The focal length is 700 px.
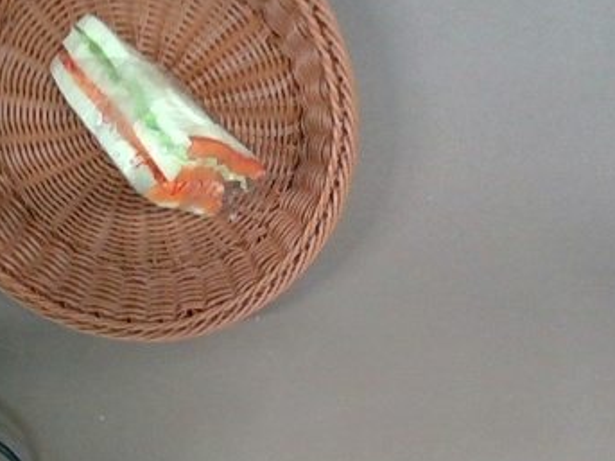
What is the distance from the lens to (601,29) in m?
0.483

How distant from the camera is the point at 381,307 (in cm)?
53.7

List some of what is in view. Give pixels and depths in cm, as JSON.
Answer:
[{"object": "basket", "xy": [138, 289], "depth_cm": 51.2}, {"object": "sandwich", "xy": [156, 119], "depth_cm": 39.9}]

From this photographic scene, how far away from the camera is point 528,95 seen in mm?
495

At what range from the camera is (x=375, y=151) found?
506mm

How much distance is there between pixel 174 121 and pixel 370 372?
10.36 inches

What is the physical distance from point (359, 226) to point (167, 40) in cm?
18.6

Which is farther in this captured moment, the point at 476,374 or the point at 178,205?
the point at 476,374

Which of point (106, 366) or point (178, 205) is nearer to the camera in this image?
point (178, 205)

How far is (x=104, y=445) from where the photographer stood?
1.879ft

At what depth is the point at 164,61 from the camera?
475 millimetres

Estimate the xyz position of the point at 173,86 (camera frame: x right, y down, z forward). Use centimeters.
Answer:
(-8.2, -8.6, 43.2)

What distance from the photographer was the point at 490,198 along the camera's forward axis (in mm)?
514

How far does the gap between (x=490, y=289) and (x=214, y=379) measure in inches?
9.05

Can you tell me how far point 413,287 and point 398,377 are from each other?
77 mm

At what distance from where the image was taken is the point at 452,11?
18.96 inches

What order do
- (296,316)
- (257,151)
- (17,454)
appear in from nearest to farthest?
1. (257,151)
2. (296,316)
3. (17,454)

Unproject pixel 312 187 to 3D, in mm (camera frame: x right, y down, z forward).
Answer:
(4, -28, 474)
